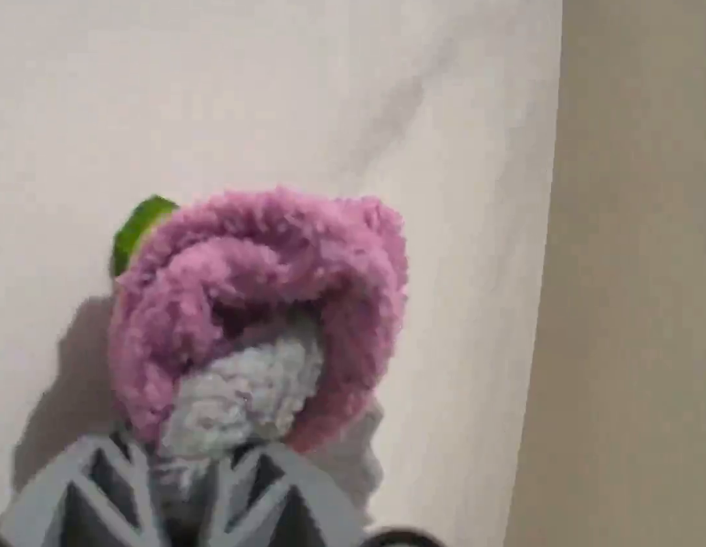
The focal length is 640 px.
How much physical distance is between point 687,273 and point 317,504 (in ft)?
2.94

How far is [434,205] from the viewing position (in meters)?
0.32

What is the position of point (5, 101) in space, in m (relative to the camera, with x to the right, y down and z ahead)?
(-0.052, -0.027, 0.087)

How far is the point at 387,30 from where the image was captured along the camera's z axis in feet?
0.79

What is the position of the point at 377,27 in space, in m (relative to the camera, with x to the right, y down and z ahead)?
(0.011, -0.088, 0.229)

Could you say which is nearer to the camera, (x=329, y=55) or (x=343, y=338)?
(x=343, y=338)

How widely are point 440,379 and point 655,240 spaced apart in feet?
2.07

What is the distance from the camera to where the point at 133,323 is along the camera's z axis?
97 millimetres

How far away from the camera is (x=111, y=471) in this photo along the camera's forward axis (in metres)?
0.09

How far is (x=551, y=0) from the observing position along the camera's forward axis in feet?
2.18

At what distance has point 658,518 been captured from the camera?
2.906ft

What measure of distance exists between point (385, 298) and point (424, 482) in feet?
0.91

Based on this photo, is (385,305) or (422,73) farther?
(422,73)

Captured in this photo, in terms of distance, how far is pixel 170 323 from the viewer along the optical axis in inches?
3.85

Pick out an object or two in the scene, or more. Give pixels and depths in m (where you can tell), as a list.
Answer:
- cucumber slice (141, 227)
- cloth (259, 277): 0.104 m

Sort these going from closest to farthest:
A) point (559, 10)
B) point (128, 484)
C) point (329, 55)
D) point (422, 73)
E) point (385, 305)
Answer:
point (128, 484)
point (385, 305)
point (329, 55)
point (422, 73)
point (559, 10)

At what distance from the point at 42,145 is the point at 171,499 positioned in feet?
0.20

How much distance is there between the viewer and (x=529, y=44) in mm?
551
